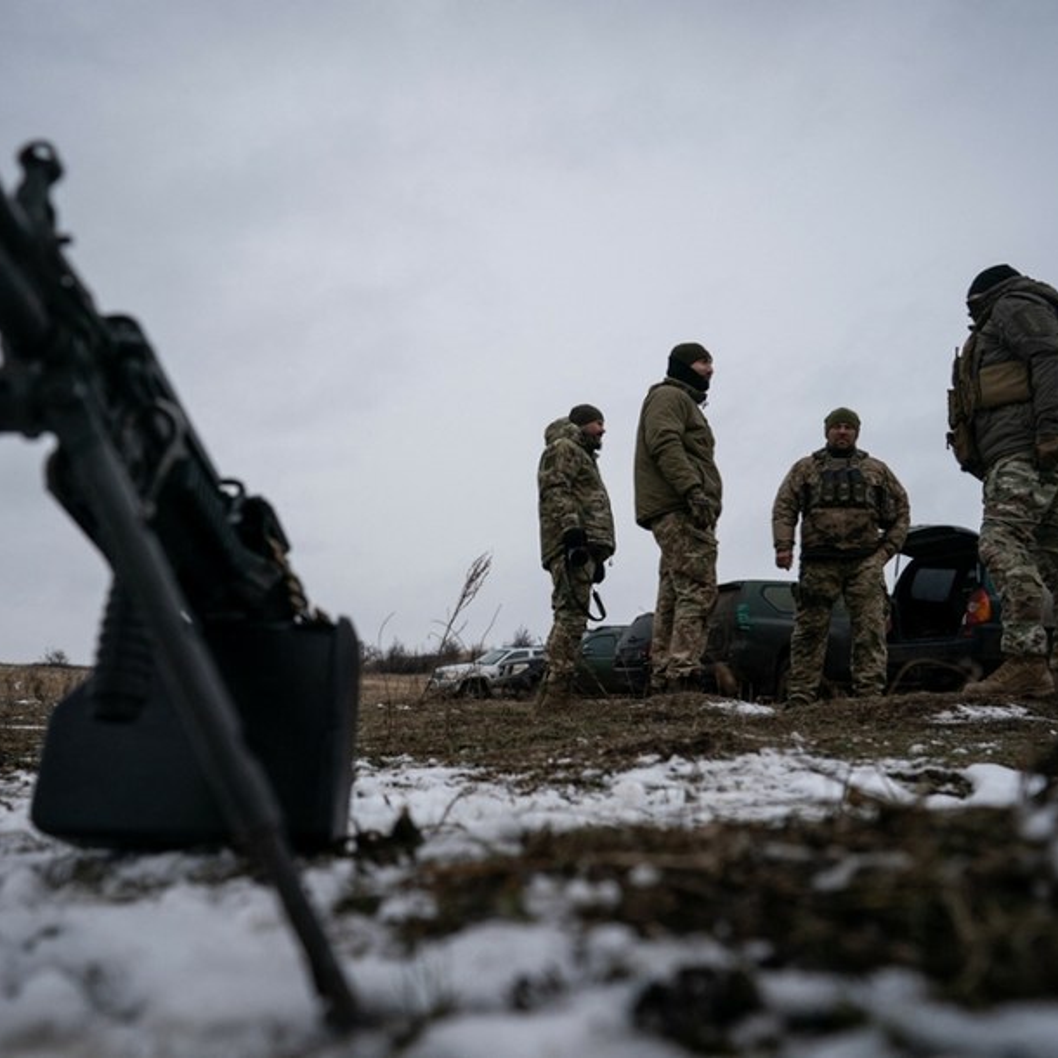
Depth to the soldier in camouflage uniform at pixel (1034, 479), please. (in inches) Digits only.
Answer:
167.5
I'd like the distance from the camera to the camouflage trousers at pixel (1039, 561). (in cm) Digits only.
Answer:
436.9
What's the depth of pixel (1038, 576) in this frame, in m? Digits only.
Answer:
4.228
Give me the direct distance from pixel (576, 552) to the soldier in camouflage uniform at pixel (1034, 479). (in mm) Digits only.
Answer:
2304
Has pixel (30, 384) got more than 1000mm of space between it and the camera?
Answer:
yep
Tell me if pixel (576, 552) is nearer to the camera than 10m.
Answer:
yep
